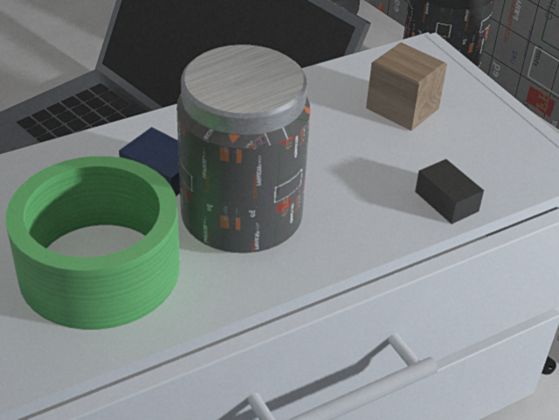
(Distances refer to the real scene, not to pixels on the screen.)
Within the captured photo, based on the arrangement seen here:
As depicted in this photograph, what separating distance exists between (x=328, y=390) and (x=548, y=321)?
0.655 feet

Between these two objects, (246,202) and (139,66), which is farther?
(139,66)

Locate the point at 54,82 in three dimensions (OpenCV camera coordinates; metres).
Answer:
(-0.260, -0.147, 1.107)

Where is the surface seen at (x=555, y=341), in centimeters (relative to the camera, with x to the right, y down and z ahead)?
(24.4, 11.6, 84.7)

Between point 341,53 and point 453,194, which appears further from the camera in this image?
point 341,53

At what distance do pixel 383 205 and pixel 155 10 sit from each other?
51.0 cm

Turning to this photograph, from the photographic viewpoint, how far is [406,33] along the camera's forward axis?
1021 millimetres

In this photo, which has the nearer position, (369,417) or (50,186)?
(50,186)

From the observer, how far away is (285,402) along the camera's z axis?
0.60m

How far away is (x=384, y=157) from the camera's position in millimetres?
662

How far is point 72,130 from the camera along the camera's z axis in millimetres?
1023

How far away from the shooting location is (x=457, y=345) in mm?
671

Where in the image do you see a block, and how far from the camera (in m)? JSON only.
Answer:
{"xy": [405, 86], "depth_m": 0.665}

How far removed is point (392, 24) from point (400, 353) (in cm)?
70.5

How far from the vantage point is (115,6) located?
1082mm

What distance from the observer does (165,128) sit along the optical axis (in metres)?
0.68

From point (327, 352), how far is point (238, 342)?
6.9 centimetres

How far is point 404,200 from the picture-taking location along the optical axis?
2.063 ft
